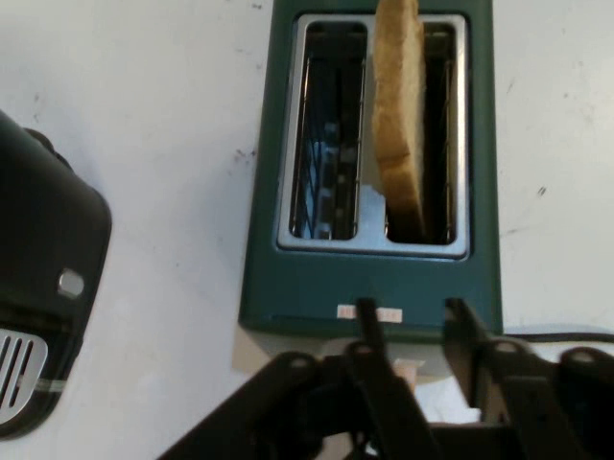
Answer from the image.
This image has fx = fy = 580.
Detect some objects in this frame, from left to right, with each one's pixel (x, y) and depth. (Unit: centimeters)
1. green toaster: [321, 240]; 28.8 cm
2. bread slice: [398, 58]; 25.8 cm

